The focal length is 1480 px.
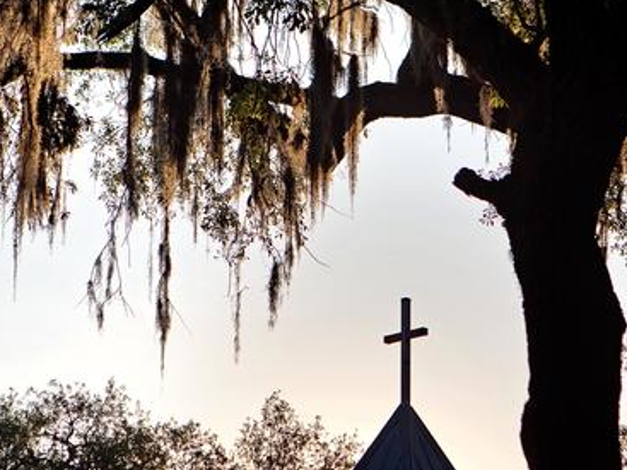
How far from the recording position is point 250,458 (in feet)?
114

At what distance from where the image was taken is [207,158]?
12.9 meters

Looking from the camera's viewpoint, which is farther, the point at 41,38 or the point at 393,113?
the point at 393,113

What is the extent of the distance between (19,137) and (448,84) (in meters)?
3.79

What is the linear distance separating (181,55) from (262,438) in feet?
78.8

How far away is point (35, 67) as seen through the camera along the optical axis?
11.3m

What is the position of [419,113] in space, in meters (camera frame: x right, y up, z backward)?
(1.00, 1.15, -13.94)

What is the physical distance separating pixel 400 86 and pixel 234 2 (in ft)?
8.06

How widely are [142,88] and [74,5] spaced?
840 millimetres

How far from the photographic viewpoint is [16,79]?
1287 cm

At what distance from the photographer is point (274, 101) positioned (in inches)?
500

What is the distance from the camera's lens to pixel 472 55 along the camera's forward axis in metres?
8.51

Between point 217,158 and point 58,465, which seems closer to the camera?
point 217,158

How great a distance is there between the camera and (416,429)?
2297 centimetres

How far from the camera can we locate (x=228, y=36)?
1198 centimetres

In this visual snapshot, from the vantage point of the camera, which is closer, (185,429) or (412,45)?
(412,45)

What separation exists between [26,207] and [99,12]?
1756 mm

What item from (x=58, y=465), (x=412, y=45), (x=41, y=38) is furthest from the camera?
(x=58, y=465)

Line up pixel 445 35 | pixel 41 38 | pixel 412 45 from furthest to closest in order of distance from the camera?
1. pixel 412 45
2. pixel 41 38
3. pixel 445 35

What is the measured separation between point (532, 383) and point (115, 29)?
4.62 metres

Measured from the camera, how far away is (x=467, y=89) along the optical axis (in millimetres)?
13323

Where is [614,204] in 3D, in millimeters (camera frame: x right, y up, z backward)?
(2761, 282, -13483)

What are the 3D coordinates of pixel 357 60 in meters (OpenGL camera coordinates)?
(0.40, 1.59, -13.42)
